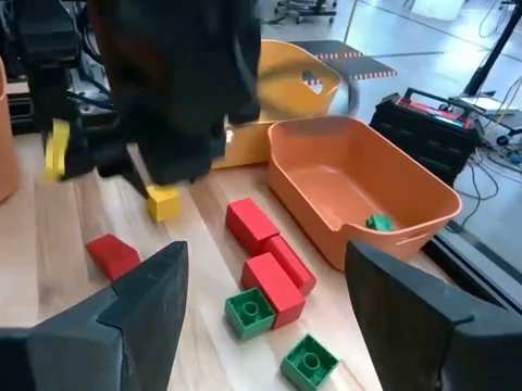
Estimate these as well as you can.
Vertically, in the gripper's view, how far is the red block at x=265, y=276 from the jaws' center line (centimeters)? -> Down 13 centimeters.
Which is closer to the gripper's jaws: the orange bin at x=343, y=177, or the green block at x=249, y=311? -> The green block.
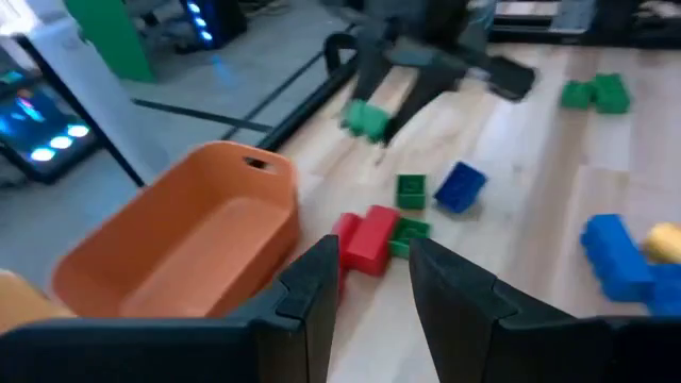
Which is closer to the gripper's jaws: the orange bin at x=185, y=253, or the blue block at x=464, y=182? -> The blue block.
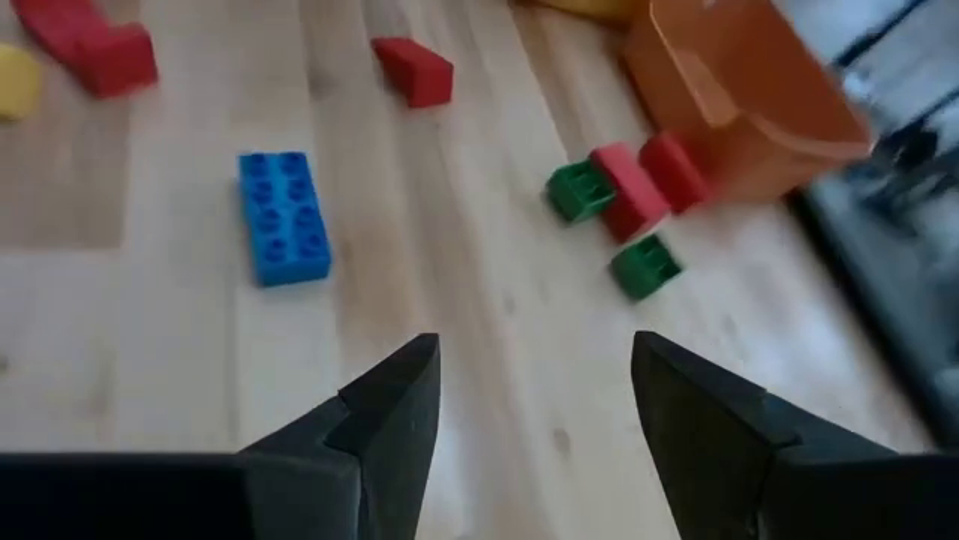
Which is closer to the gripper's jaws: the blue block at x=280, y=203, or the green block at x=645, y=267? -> The blue block.
